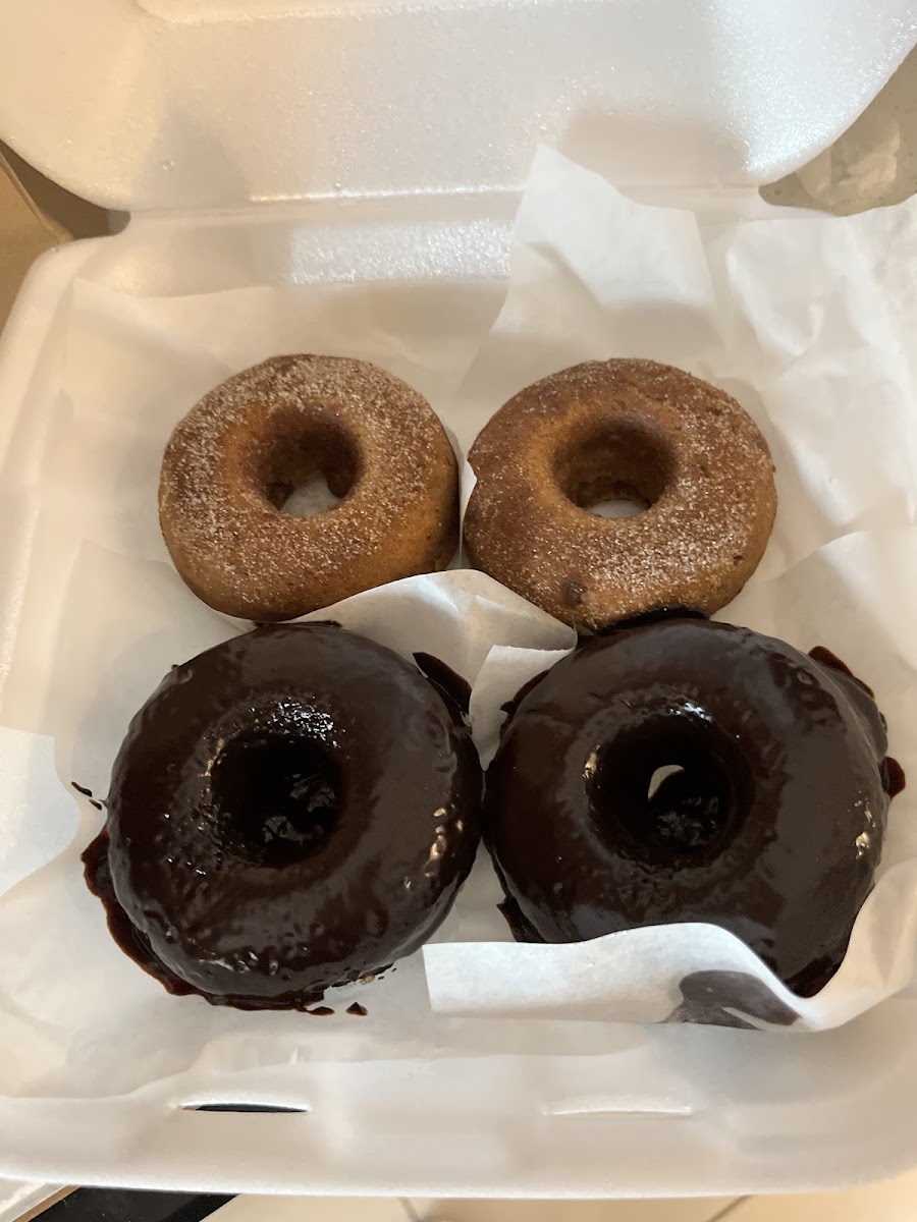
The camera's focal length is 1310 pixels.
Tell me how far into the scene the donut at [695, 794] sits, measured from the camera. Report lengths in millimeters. Looks like 298 mm.
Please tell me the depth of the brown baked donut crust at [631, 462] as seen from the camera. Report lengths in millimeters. It's 349 mm away.
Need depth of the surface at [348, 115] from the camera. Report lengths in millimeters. 368 mm, roughly.
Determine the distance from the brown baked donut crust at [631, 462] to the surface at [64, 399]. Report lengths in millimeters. That's roughly 150 mm.
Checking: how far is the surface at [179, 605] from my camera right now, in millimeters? About 344 mm.
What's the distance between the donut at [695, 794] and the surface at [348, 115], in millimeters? Around 211 mm.
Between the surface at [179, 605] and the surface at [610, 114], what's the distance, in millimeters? About 178 mm.
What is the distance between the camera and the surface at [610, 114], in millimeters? The surface at [610, 114] sits about 361 mm away.
